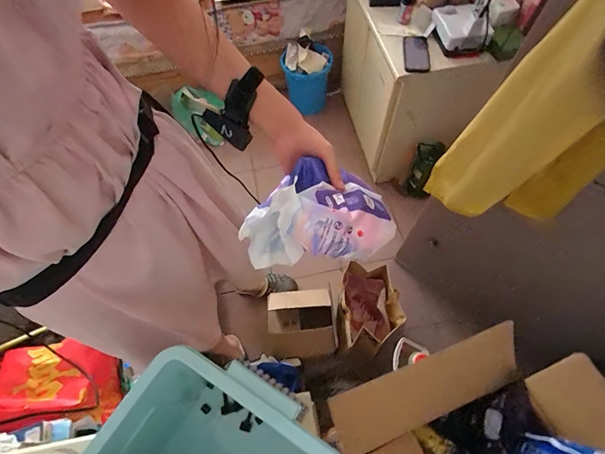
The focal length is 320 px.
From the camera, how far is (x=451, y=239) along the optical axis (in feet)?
4.384

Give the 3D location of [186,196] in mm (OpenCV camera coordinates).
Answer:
(-169, -44, 468)

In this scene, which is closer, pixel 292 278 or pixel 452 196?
pixel 452 196

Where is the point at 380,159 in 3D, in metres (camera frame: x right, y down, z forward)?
(0.377, -0.326, 1.548)

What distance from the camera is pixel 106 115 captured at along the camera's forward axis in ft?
1.052

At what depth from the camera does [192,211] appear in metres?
0.493

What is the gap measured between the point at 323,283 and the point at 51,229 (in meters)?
1.149

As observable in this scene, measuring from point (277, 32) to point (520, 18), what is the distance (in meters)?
1.021

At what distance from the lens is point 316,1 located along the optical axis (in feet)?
4.843

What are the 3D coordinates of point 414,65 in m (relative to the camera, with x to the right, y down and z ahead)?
(0.394, -0.563, 1.130)

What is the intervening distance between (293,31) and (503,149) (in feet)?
4.057

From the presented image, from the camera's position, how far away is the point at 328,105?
5.991ft

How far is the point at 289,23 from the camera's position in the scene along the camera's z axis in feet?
5.013

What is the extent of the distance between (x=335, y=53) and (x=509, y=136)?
117.2 cm

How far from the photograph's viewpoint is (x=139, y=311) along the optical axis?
1.536ft

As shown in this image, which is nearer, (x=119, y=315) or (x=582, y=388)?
(x=119, y=315)

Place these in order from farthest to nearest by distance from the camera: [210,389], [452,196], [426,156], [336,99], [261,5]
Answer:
[336,99] → [261,5] → [426,156] → [452,196] → [210,389]

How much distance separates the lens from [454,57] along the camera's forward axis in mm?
1048

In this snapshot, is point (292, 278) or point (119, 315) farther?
point (292, 278)

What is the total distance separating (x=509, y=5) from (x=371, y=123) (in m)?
0.640

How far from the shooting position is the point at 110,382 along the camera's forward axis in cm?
113.9

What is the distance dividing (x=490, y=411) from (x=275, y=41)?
1.661 metres

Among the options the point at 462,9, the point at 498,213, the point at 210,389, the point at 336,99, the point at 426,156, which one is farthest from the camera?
the point at 336,99
